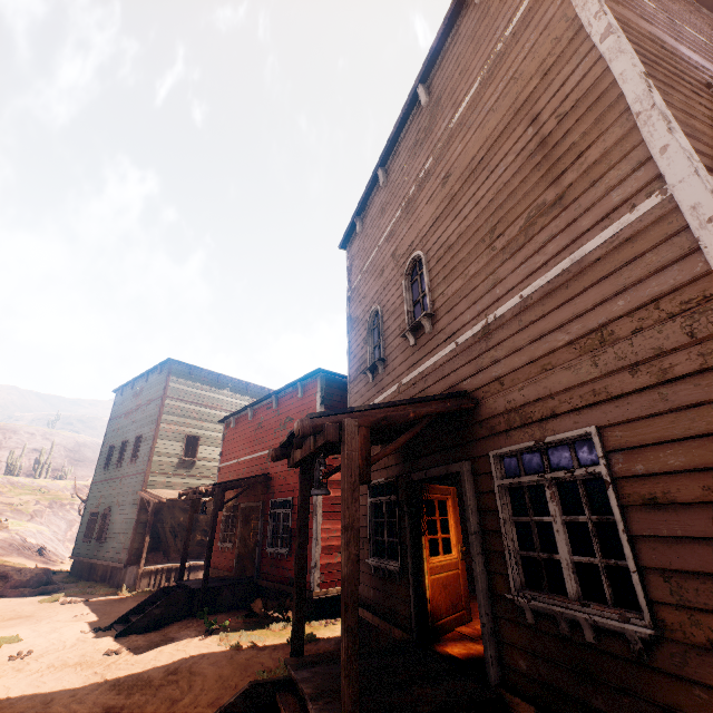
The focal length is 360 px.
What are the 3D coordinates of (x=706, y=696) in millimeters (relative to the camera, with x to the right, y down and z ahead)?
(2242, 2178, 2281)

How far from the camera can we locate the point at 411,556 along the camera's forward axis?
5.58 metres

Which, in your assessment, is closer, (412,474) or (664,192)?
(664,192)

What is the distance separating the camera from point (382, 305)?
329 inches

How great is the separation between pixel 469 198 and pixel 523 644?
5.70 metres

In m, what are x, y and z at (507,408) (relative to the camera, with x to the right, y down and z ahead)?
(1.78, 0.61, 4.21)

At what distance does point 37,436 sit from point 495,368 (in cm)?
8713

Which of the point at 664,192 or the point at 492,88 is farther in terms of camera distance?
the point at 492,88

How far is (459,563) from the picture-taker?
6434mm

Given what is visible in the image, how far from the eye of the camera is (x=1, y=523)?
28109 mm

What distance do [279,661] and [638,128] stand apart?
8.80 m

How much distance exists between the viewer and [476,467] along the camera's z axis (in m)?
4.60

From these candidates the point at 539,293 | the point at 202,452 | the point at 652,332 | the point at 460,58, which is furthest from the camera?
the point at 202,452

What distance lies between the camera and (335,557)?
9.92m

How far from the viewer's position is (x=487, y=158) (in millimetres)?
5254

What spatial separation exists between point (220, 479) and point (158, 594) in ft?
17.8

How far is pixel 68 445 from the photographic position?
67000 millimetres

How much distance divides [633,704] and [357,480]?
2661 mm

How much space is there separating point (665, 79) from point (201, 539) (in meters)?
22.8

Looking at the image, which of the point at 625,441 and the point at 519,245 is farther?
the point at 519,245

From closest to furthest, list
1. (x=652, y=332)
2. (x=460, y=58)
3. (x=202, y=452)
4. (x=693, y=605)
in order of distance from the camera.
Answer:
(x=693, y=605), (x=652, y=332), (x=460, y=58), (x=202, y=452)

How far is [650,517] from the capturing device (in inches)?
106

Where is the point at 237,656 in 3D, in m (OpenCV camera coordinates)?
(-2.28, 5.77, 6.85)
